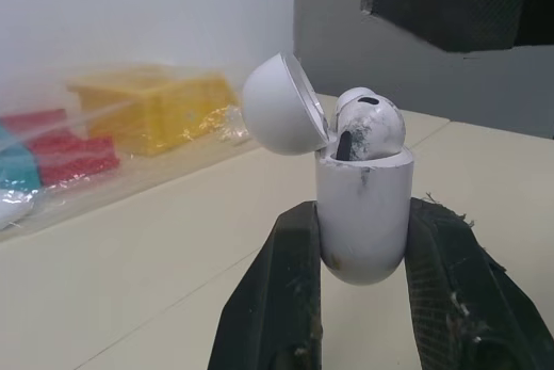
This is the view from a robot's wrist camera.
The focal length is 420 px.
**Jaw opening for the domed white lid at (283, 107) (centimetres)?**
1.5 cm.

**Quick one: depth of the domed white lid at (283, 107) (centimetres)?**
7.9 cm.

